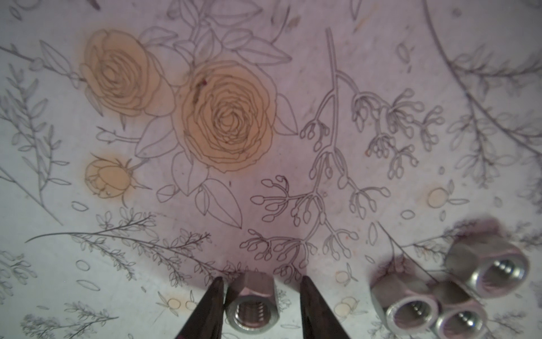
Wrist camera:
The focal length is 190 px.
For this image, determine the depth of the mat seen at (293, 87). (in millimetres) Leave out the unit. 72
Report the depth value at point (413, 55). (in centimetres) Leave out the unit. 6.9
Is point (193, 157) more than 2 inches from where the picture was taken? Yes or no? yes
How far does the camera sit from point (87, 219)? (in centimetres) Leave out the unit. 8.7
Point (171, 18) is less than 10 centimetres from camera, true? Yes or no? yes
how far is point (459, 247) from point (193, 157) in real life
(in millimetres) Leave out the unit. 127
